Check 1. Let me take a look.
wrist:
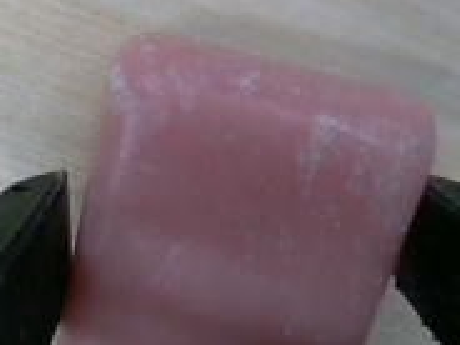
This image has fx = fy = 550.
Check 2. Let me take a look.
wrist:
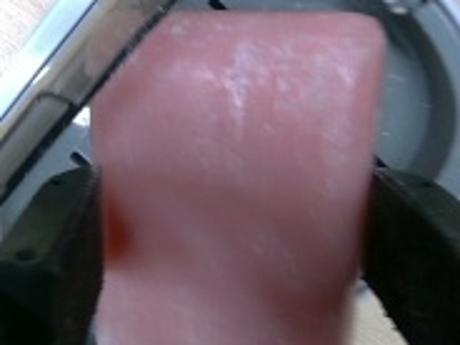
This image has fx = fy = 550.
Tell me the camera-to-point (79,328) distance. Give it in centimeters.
8.0

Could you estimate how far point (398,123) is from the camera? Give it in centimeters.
15.4

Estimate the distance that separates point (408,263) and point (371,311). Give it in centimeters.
10.6

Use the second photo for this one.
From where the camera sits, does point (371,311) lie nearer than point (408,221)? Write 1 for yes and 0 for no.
0

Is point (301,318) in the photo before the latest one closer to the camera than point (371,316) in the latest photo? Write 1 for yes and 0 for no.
1

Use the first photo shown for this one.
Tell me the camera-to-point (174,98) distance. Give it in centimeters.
7.0

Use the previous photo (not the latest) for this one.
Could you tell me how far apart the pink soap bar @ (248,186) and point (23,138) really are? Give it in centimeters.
5.7

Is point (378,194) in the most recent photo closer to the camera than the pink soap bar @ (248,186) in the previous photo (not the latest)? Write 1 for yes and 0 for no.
0

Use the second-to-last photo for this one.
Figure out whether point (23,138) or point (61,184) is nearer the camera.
point (61,184)

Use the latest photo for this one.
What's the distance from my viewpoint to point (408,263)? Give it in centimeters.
8.8

